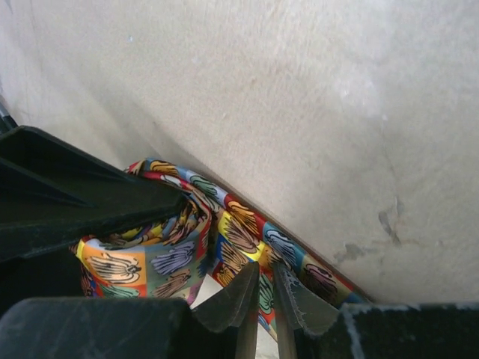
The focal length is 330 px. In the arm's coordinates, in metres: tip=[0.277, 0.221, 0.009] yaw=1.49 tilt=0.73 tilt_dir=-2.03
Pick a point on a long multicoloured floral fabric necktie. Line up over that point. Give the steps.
Long multicoloured floral fabric necktie: at (153, 261)
Going straight down, the gripper lands at: (265, 263)
Offset right in the picture ~ -0.033 m
Offset up in the picture ~ 0.006 m
Picture right, in the arm's axes = (cos(yaw), sin(yaw)) = (cos(1.49), sin(1.49)) = (0.081, 0.997)
Picture up, in the arm's axes = (-sin(yaw), cos(yaw)) = (-0.997, 0.081)
Move = offset right * picture right + offset up * picture up = -0.033 * (0.081, 0.997) + 0.006 * (-0.997, 0.081) = (-0.009, -0.032) m
Goal = tip + move = (0.277, 0.221) + (-0.009, -0.032) = (0.268, 0.189) m
Length of the move = sqrt((-0.009)**2 + (-0.032)**2) = 0.033 m
Lined up before moving (within 0.02 m)? 0.033 >= 0.02, so no
